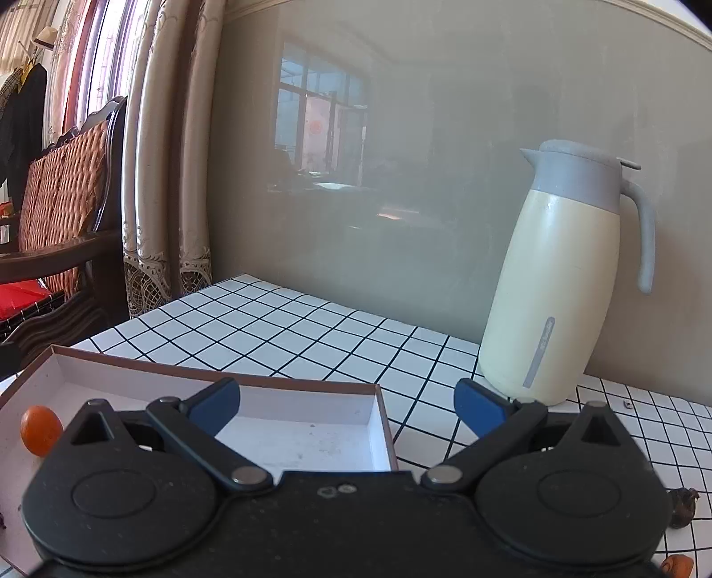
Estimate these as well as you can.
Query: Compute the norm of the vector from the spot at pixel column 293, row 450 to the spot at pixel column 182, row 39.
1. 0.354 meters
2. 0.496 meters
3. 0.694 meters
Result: 3
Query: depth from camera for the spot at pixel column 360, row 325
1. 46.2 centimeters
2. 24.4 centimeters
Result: 1
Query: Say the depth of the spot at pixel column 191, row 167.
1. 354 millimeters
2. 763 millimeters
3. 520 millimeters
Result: 3
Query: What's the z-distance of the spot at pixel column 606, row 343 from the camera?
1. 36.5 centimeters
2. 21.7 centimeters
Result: 1
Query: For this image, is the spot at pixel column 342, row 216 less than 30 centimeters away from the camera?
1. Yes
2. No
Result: 2
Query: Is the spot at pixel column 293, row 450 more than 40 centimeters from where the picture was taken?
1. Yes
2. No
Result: 2
